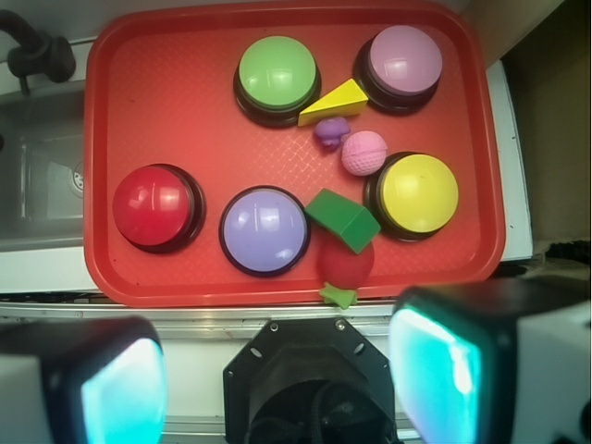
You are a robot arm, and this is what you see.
Q: Checking: how far is the pink ball at column 363, row 153 from the yellow wedge at column 335, row 103? (in inches) A rough figure will do. Digits only.
A: 2
Q: Work out how far the red tray at column 140, row 92 is from the camera's viewpoint. (in inches) A rough figure will do. Digits only.
A: 12
Q: The yellow wedge at column 335, row 103: more than 18 inches from the lens or not? (Y/N)
A: N
Q: Next, the distance between the green block at column 342, row 219 and pixel column 298, row 87. (in inches) A rough figure will do. Digits only.
A: 5
Q: Depth reading at pixel column 102, row 70? (in inches) A rough figure will do. Digits only.
A: 12
Q: Give the depth of the pink ball at column 363, row 153 relative to the camera. (in inches) A rough figure will do. Digits only.
A: 10
Q: Checking: how far is the strawberry at column 347, row 266 from my camera right now? (in inches) A rough figure will do. Digits only.
A: 10
